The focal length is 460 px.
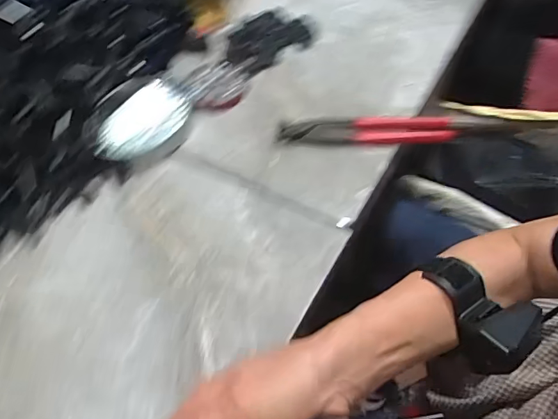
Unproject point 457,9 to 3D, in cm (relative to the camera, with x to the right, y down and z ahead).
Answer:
(26.5, -29.7, 68.0)

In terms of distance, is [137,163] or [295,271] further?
[137,163]

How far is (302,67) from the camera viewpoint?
0.612 meters

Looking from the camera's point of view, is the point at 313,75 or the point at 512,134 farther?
the point at 512,134

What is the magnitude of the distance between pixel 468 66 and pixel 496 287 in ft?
2.077

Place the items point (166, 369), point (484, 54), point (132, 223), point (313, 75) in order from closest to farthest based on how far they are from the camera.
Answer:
point (166, 369), point (132, 223), point (313, 75), point (484, 54)

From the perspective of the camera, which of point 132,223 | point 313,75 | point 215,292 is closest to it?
point 215,292

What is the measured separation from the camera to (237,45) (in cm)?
63.8

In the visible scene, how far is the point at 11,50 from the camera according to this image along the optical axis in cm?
55.6

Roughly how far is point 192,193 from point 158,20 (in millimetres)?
282

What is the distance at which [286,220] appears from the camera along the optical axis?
47.0 cm

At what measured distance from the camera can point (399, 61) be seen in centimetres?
61.9

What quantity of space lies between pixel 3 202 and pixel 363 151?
15.36 inches

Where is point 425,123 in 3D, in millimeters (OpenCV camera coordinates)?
(169, -99, 530)

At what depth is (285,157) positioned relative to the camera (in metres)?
0.521

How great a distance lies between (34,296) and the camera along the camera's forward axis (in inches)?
16.71

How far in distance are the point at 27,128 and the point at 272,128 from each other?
0.274 metres

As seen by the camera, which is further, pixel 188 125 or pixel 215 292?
pixel 188 125

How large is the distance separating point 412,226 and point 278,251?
276 mm

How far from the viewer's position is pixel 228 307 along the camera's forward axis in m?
0.420

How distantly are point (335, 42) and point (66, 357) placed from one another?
516mm

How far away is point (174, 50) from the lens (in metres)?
0.639

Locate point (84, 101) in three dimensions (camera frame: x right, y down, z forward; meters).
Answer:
(-0.231, -0.128, 0.544)
